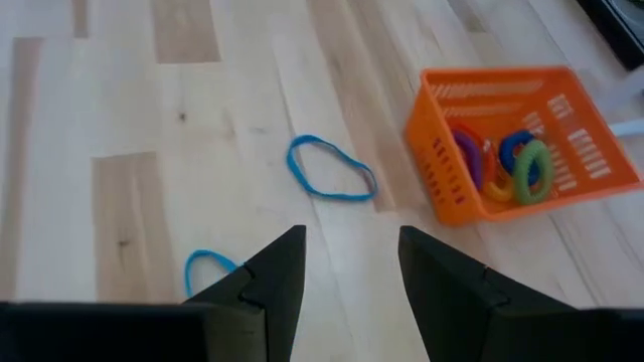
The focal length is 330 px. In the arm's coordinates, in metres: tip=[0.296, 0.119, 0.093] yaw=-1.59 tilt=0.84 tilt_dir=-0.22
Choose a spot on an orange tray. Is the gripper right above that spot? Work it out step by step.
Orange tray: pixel (495, 91)
Going straight down, the gripper lands at: (300, 288)
Offset right in the picture ≈ 0.149 m
Offset up in the picture ≈ 0.155 m
Picture right, in the arm's axes = (cos(yaw), sin(yaw)) = (cos(-1.59), sin(-1.59)) = (-0.019, -1.000)
Picture up, in the arm's axes = (-sin(yaw), cos(yaw)) = (1.000, -0.019)
Move = offset right × picture right + offset up × picture up = 0.149 × (-0.019, -1.000) + 0.155 × (1.000, -0.019) = (0.152, -0.152) m
New position = tip + move = (0.296, 0.119) + (0.152, -0.152) = (0.448, -0.033) m
Distance to move = √(0.152² + (-0.152)²) = 0.215 m
Lined up (within 0.02 m)? 0.215 ≥ 0.02, so no
